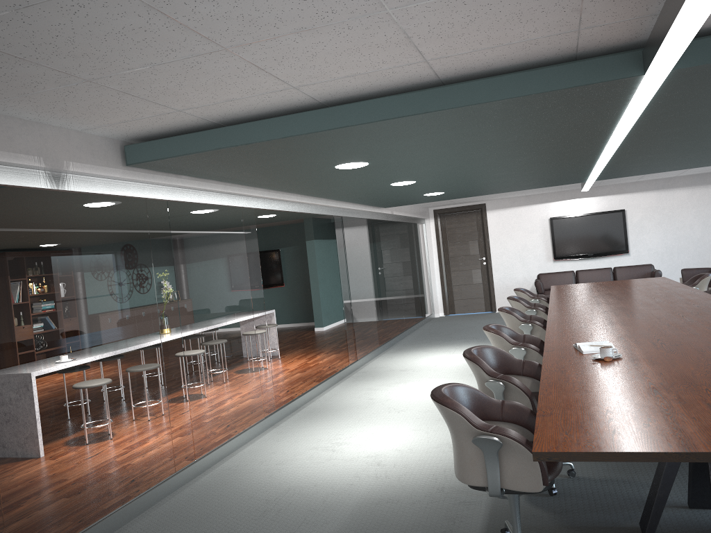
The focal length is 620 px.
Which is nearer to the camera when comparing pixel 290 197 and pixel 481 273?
pixel 290 197

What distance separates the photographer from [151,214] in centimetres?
398

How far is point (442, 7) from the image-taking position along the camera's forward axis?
2.14 m

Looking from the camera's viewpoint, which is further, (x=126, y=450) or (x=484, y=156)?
(x=484, y=156)

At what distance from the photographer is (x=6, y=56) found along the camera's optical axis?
2.17 meters

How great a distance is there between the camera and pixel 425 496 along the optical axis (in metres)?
3.42

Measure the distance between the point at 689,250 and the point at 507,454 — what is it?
1014cm

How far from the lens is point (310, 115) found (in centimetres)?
323

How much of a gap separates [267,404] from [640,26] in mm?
3985

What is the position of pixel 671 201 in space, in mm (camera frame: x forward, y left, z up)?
(10992, -5634, 1159)

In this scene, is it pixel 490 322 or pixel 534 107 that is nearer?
pixel 534 107

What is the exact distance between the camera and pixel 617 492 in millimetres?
3211

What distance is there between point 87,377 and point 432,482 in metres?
2.04

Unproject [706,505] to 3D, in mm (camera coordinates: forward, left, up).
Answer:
(2907, -1657, -1129)

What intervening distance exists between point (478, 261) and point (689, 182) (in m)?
3.95

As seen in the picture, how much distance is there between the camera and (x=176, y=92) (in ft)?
9.20

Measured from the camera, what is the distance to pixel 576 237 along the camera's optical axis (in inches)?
449

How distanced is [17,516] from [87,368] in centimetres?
79

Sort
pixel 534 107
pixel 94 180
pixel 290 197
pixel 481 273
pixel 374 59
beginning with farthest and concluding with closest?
pixel 481 273 > pixel 290 197 > pixel 94 180 > pixel 534 107 > pixel 374 59

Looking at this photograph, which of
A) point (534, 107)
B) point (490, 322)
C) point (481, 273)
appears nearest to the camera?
point (534, 107)

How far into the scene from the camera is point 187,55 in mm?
2340

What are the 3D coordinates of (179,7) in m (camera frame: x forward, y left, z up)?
(1.92, 0.55, 0.81)

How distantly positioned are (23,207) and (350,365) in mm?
4789
